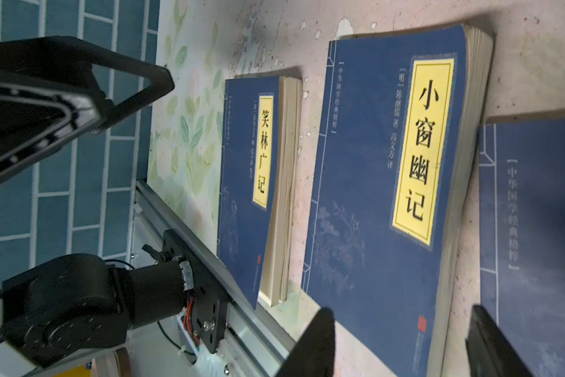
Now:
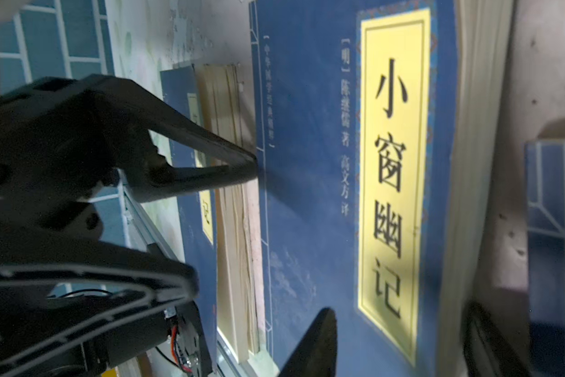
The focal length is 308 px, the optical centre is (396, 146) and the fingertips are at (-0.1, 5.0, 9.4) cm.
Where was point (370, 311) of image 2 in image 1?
[401, 224]
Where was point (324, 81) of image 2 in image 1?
[384, 91]
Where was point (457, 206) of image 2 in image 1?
[454, 151]
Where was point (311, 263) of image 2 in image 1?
[356, 207]
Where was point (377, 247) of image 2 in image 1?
[411, 182]
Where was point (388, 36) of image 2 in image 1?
[430, 69]
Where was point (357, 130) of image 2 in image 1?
[404, 117]
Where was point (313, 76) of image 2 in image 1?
[376, 88]
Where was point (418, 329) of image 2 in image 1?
[434, 222]
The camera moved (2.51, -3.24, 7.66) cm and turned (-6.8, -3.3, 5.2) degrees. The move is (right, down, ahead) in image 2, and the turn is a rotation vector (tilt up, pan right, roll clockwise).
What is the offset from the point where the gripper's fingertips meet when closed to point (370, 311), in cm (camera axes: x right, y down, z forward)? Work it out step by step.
Match in image 1: (401, 224)
Lens distortion: small
With the camera's turn undone = (401, 224) rotated by (6.8, 3.3, -5.2) degrees = (424, 185)
Disparity in y = 185 - 311 = -126 px
Pixels from centre = 185 - 146 = 39 px
Depth = (focal length * move down - pixels from centre * move ahead) / disparity = (308 * (-3.24) - 39 * 7.66) / (-126) = (-997.92 - 298.74) / (-126) = -1296.66 / (-126) = 10.3 cm
Right of the camera ~ -0.9 cm
Down from the camera ~ 5.2 cm
Offset = (right, down, depth) - fingertips = (-0.9, 5.2, 10.3) - (-0.1, 5.0, 9.4) = (-0.8, 0.2, 0.9) cm
Between the fingers? maybe
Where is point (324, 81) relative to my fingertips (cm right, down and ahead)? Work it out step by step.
Match in image 1: (384, 91)
Lens distortion: small
With the camera's turn undone = (384, 91) rotated by (6.8, 3.3, -5.2) degrees = (395, 53)
Disparity in x = 395 - 324 = 71 px
Pixels from centre = 395 - 396 = -1 px
Depth = (focal length * move right - pixels from centre * move ahead) / disparity = (308 * 2.51 - (-1) * 7.66) / 71 = (773.08 - (-7.66)) / 71 = 780.74 / 71 = 11.0 cm
Right of the camera = (x - centre x) * depth / focal length = (324 - 396) * 11.0 / 308 = -2.6 cm
Down from the camera = (y - centre y) * depth / focal length = (81 - 146) * 11.0 / 308 = -2.3 cm
Offset = (right, down, depth) - fingertips = (-2.6, -2.3, 11.0) - (-0.1, 5.0, 9.4) = (-2.5, -7.3, 1.6) cm
Between the fingers? no
